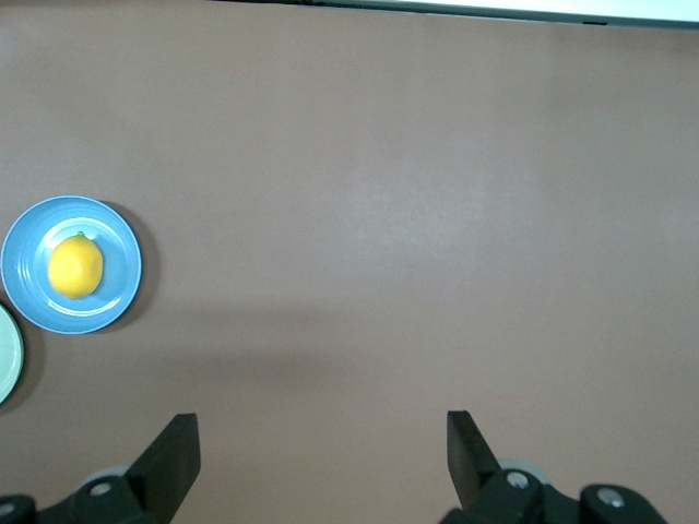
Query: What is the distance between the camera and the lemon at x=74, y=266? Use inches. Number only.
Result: 22.0
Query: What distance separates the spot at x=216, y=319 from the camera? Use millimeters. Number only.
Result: 623
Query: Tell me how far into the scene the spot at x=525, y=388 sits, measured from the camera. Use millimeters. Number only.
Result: 628
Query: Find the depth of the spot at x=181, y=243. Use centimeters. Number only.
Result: 62.1
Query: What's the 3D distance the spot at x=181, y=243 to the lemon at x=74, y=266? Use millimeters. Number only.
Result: 138
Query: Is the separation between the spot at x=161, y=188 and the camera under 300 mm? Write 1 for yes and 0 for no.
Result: 0
